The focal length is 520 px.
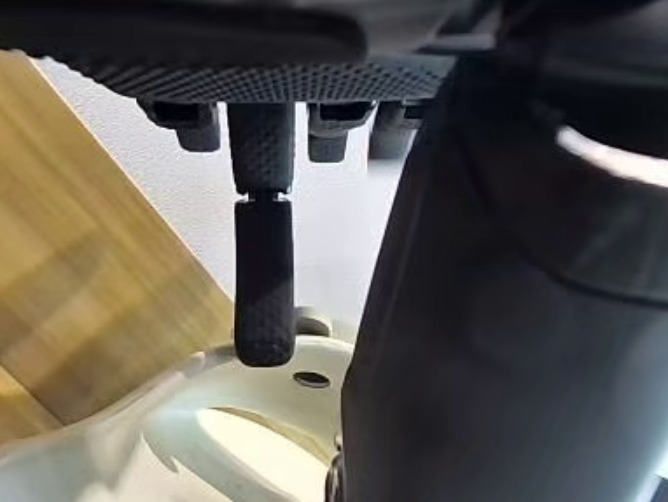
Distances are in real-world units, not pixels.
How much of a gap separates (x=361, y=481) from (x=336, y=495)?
0.49 inches

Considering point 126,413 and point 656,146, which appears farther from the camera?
point 126,413

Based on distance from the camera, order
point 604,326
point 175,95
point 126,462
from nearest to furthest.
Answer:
point 604,326 < point 175,95 < point 126,462

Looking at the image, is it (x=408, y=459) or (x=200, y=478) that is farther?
(x=200, y=478)

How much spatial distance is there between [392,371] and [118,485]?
0.373ft

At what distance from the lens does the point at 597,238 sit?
42 mm

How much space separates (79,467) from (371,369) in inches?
4.17

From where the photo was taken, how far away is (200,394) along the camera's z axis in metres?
0.167

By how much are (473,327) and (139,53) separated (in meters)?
0.048

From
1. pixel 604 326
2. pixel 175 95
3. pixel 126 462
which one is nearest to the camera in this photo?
pixel 604 326

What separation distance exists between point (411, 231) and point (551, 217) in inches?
0.57

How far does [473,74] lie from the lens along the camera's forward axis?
0.165 ft

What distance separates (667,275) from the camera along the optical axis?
0.042 metres

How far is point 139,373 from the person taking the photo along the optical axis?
0.170 meters

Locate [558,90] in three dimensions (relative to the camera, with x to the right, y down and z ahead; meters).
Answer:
(0.020, -0.014, 0.047)

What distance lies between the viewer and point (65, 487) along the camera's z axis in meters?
0.125

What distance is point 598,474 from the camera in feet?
0.159

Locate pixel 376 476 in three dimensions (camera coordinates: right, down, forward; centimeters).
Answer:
(0.5, 2.7, 6.5)

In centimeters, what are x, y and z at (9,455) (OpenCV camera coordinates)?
(-7.5, 4.7, 12.1)

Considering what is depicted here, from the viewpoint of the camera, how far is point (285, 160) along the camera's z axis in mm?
118

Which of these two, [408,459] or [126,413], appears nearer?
[408,459]

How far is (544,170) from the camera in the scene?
4.4 cm
